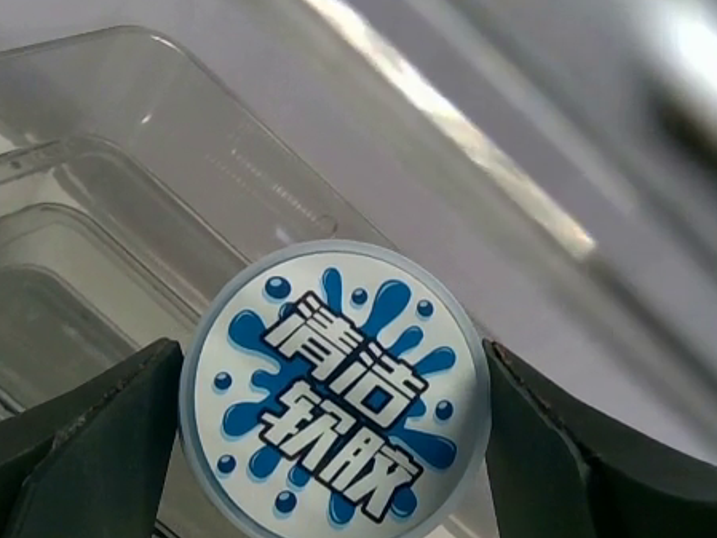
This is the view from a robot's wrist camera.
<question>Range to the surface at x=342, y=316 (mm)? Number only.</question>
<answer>128</answer>
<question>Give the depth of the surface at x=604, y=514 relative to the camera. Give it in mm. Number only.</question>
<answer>74</answer>
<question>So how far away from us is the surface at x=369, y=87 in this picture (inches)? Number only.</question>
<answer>13.7</answer>
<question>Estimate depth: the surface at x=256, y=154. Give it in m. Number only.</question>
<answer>0.305</answer>
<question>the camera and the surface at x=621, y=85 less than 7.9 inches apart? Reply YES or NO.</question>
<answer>NO</answer>
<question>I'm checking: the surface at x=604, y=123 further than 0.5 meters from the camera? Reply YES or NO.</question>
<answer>NO</answer>
